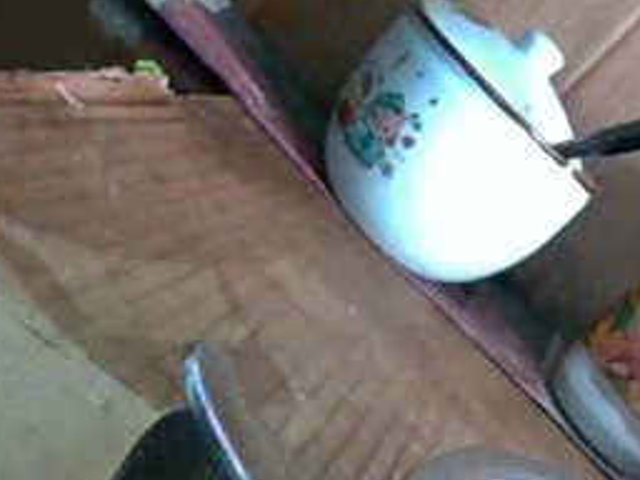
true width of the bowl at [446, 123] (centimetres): 11.5
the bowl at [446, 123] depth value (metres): 0.411
